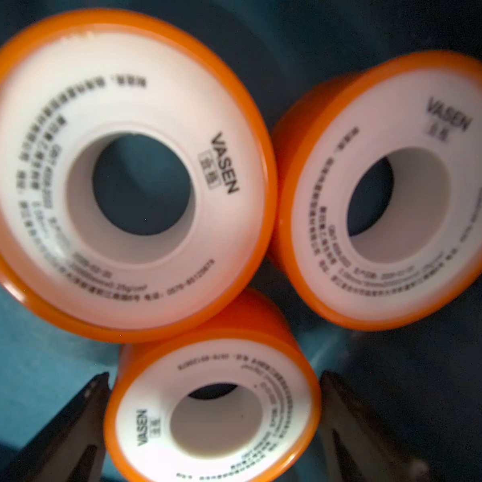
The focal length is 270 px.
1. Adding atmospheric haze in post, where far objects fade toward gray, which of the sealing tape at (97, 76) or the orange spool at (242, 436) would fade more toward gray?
the orange spool
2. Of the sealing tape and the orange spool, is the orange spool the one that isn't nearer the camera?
yes
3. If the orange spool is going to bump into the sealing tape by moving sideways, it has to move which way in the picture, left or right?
left
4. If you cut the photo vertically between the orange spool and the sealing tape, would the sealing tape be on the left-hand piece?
yes
